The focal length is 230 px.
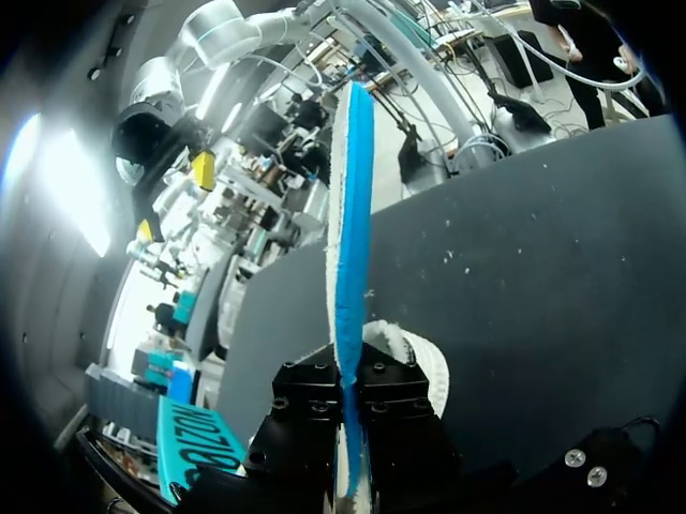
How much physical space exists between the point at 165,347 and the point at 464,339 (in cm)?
524.7

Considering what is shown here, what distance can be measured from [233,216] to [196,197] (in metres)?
2.293

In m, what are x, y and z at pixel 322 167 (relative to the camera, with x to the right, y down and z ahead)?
(-0.263, -0.918, 2.027)

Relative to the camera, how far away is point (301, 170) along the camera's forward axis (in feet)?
6.921

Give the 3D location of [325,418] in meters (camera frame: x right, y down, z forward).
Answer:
(-0.008, 0.052, 0.063)

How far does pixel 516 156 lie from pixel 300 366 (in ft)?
0.873

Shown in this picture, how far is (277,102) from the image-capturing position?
391.4 centimetres

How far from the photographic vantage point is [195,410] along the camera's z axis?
1.124 feet

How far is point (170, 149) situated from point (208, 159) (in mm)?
79

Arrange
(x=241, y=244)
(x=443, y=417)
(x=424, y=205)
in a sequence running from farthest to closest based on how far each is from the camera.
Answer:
1. (x=241, y=244)
2. (x=424, y=205)
3. (x=443, y=417)

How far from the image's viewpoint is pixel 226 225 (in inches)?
135.87

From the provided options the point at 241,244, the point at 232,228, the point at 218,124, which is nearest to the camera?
the point at 241,244

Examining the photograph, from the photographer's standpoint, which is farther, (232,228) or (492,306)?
(232,228)

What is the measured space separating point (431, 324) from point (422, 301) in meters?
0.025

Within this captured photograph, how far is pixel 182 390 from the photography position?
2.749 ft

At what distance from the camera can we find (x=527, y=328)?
0.379ft

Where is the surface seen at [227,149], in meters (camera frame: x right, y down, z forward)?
(-1.010, -0.946, 1.510)

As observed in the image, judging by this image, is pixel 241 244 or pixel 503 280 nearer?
pixel 503 280

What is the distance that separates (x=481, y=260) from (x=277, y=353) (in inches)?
12.30

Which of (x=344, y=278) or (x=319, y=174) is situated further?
(x=319, y=174)

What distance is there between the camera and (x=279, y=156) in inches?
75.75

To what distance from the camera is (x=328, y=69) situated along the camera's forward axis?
284.5 cm

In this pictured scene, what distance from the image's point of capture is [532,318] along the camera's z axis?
0.380ft
